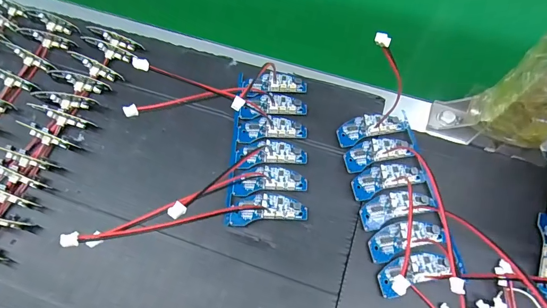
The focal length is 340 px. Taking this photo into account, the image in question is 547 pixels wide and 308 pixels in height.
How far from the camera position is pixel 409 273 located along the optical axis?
0.27 meters

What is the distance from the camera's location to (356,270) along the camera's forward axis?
0.28 m

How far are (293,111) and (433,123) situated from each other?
5.42 inches

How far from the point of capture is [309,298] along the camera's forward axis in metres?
0.27

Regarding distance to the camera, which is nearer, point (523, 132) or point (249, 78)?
point (523, 132)

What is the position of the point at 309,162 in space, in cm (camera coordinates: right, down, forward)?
(3.4, 0.8, 31.7)

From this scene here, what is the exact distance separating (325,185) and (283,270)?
8.3 cm

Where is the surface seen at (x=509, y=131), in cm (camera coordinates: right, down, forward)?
(20.1, -1.9, 29.1)

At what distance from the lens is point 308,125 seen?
331 millimetres

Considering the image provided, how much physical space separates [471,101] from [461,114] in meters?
0.02

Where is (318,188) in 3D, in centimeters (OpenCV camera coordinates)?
(4.1, 3.1, 30.8)

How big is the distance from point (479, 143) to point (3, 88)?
18.81 inches

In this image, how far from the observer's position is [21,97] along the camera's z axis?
349 mm

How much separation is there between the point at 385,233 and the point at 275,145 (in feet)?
0.40

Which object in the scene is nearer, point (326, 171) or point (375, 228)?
point (375, 228)

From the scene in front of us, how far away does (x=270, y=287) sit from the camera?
272 millimetres

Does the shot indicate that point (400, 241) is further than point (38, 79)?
No

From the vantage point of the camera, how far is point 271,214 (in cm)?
28.6

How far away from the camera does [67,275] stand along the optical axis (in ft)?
0.92

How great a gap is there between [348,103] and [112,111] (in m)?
0.24

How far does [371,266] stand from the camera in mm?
274

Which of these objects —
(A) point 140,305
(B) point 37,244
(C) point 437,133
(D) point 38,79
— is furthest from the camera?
(D) point 38,79

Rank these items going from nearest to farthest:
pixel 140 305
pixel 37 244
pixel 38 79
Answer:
1. pixel 140 305
2. pixel 37 244
3. pixel 38 79
